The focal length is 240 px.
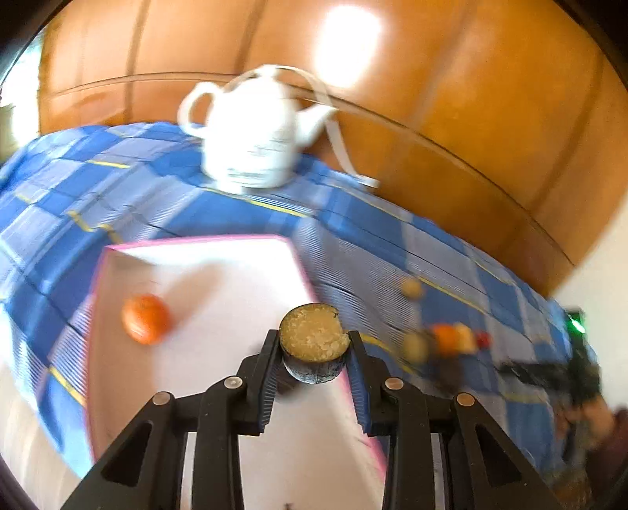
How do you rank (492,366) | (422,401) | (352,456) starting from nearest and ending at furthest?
1. (422,401)
2. (352,456)
3. (492,366)

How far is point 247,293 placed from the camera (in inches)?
8.71

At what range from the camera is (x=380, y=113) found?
0.387 metres

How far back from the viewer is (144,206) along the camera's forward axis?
0.824ft

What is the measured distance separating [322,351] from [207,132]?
0.354 meters

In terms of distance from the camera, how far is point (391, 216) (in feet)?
1.429

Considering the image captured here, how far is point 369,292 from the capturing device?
275 millimetres

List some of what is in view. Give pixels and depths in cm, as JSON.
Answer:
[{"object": "dark-skinned fruit slice", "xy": [314, 349], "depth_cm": 9.8}, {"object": "orange", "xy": [145, 319], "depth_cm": 13.9}, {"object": "pink-edged tray", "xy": [219, 259], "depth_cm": 22.9}]

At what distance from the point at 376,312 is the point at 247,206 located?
21.6 cm

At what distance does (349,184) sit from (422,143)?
183 mm

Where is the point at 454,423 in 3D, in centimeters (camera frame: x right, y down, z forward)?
(4.4, 4.7, 5.4)

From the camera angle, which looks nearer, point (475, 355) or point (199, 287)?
point (199, 287)

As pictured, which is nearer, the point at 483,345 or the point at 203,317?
the point at 203,317

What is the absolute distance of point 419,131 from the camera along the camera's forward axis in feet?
1.286

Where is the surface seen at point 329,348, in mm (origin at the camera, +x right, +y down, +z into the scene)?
(7, 32, 98)

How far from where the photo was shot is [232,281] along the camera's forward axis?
226mm

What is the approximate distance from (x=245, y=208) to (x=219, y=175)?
7.6 centimetres

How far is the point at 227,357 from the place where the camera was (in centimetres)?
17.4
